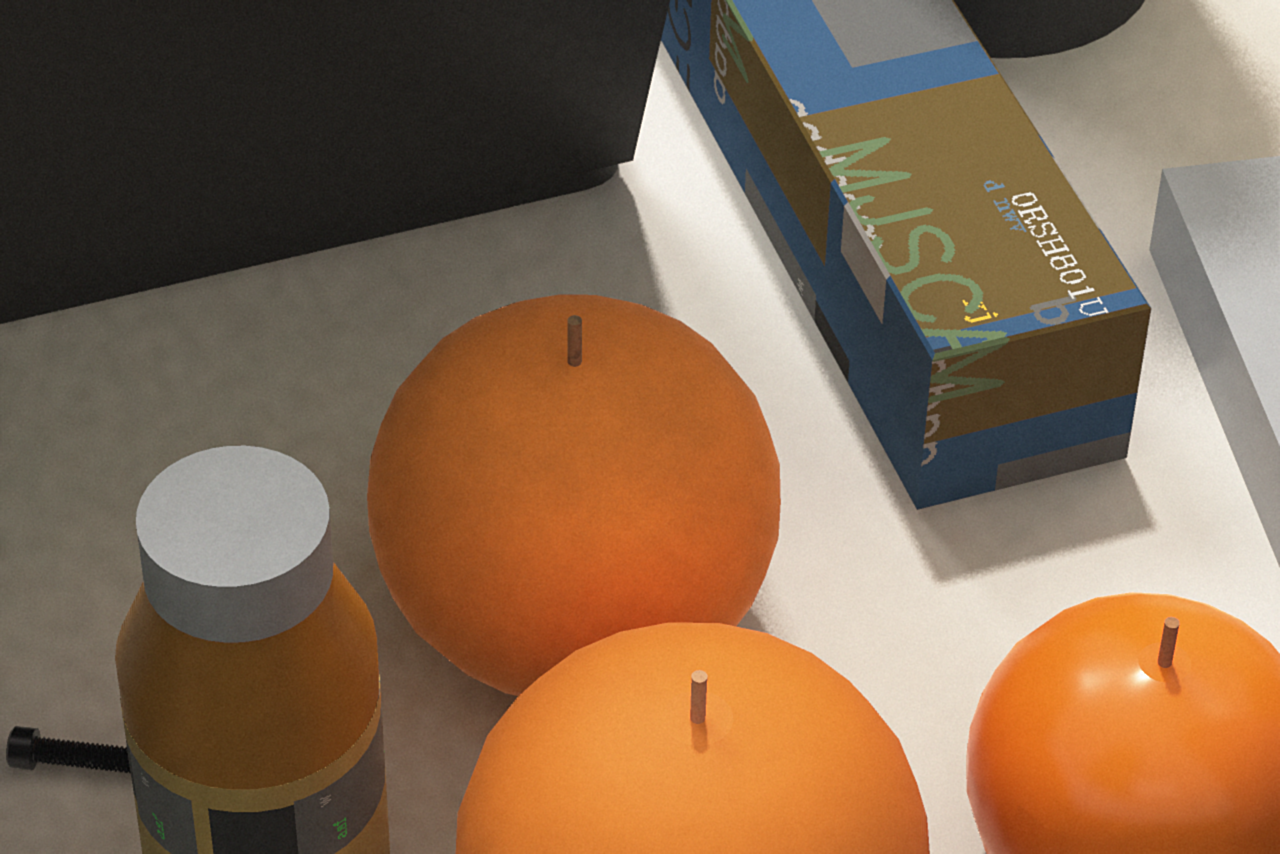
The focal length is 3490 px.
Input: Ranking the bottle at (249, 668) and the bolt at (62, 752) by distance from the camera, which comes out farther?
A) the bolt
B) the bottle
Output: A) the bolt
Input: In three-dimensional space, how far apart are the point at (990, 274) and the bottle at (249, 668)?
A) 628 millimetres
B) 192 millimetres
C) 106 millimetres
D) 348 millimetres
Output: B) 192 millimetres
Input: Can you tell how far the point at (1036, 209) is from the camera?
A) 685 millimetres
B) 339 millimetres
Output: A) 685 millimetres
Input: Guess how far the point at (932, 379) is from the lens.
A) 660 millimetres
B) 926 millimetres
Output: A) 660 millimetres
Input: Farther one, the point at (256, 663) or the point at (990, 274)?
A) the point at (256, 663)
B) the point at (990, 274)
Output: B) the point at (990, 274)
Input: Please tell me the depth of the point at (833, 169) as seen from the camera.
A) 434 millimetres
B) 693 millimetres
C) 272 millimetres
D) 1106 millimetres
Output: B) 693 millimetres
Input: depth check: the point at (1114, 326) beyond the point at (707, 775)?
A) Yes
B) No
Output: A) Yes
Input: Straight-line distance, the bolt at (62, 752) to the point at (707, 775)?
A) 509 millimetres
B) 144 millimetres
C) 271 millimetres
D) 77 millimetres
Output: B) 144 millimetres
